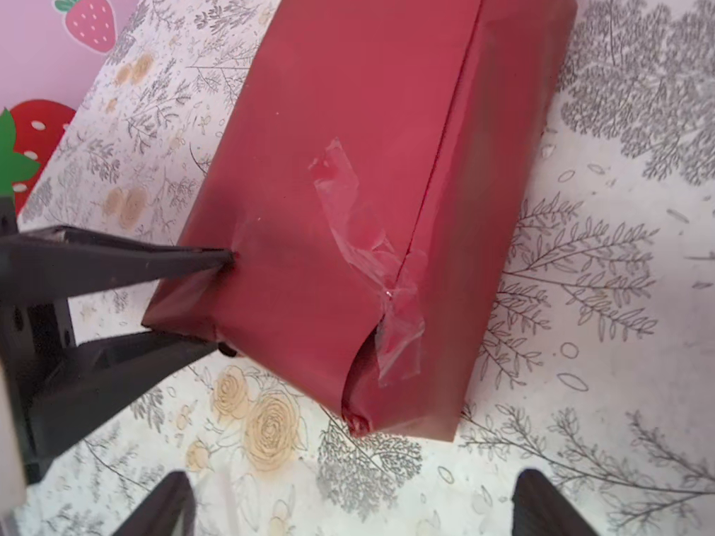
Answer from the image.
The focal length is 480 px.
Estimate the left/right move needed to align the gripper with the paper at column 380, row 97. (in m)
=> 0.013 metres right.
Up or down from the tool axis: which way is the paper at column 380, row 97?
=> Up.
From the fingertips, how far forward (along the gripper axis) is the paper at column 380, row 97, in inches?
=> 4.9 inches.
